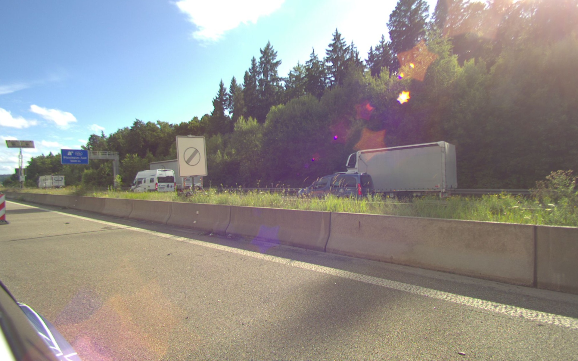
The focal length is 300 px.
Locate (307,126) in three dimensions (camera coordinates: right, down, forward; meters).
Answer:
(2.50, -5.51, 32.15)

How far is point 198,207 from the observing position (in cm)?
1004

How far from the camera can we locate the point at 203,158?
12.6 metres

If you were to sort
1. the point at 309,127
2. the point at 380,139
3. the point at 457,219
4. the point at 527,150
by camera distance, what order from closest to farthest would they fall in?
the point at 457,219
the point at 527,150
the point at 380,139
the point at 309,127

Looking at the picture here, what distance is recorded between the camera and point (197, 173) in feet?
40.5

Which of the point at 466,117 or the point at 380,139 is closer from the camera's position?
the point at 466,117

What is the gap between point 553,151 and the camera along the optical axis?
65.1ft

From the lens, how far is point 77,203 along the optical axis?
19072 millimetres

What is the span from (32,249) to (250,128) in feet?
116

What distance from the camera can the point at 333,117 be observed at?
1201 inches

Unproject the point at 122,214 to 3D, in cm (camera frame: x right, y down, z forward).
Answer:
(-757, 161, 1399)

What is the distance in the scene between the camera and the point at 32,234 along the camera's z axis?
9461 mm

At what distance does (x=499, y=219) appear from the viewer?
491 cm

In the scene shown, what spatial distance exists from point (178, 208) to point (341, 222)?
22.8ft

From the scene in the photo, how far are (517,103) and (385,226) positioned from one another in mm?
21068

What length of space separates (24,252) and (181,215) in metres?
4.77

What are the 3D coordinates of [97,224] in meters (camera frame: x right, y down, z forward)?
(-7.23, 1.70, 11.62)

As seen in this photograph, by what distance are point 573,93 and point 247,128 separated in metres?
32.6

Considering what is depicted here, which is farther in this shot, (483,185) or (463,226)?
(483,185)

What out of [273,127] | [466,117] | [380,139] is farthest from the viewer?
[273,127]

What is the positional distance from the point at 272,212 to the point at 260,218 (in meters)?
0.48

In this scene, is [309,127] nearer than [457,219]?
No

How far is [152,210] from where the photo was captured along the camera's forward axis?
40.0 feet
